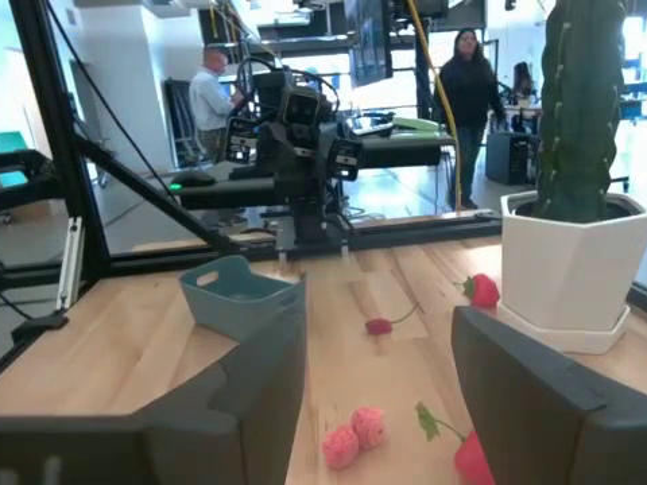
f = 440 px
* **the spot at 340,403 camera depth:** 38.5cm
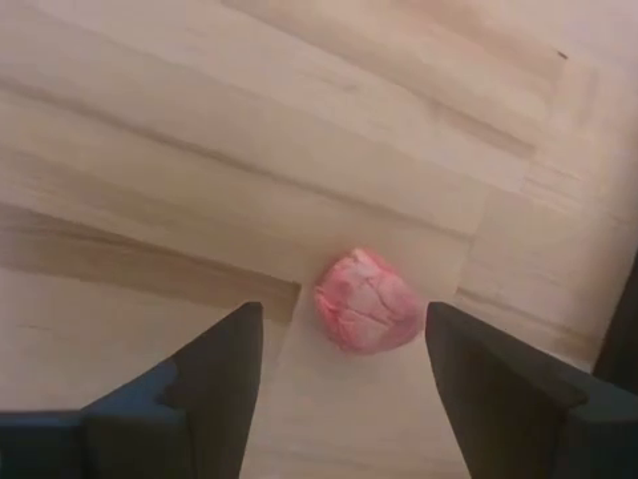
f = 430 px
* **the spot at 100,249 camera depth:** 10.9cm
